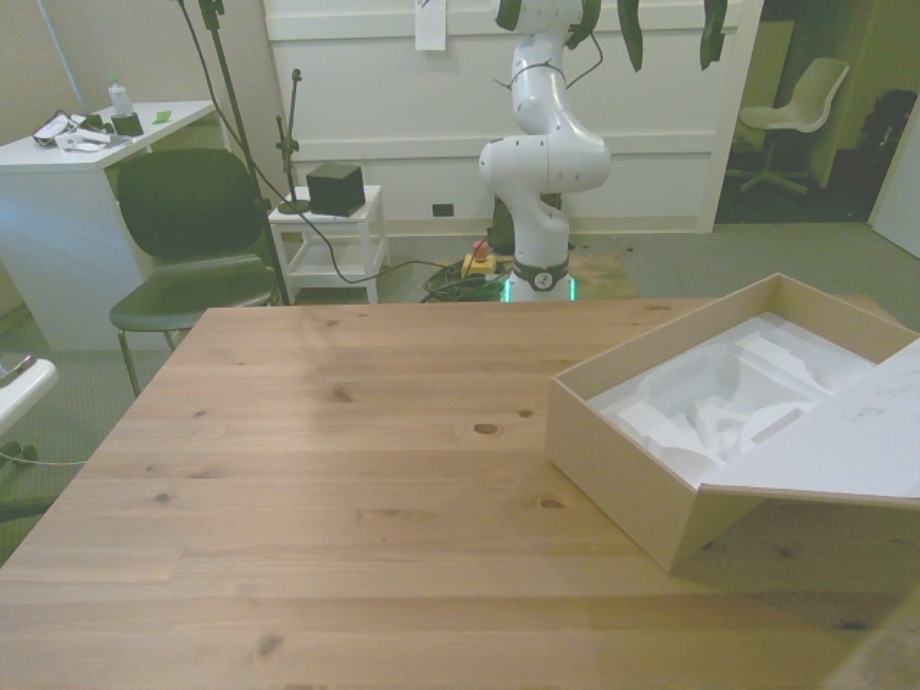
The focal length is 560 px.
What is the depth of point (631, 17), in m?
0.657
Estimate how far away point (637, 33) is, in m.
0.661
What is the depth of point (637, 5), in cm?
65.5
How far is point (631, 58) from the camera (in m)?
0.677
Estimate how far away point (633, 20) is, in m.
0.657
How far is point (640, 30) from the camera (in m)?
0.660
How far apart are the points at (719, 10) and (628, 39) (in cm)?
10.9
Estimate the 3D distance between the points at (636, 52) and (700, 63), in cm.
9.1
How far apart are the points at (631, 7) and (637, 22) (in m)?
0.017
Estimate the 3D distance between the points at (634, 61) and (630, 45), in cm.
2.0
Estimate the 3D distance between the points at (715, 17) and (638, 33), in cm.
9.5
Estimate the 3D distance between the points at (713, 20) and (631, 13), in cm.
10.1
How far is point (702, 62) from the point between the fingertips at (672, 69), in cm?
4.0
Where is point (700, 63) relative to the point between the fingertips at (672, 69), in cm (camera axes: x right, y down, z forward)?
3.8, -1.1, 0.7
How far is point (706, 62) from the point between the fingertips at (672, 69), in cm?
4.0
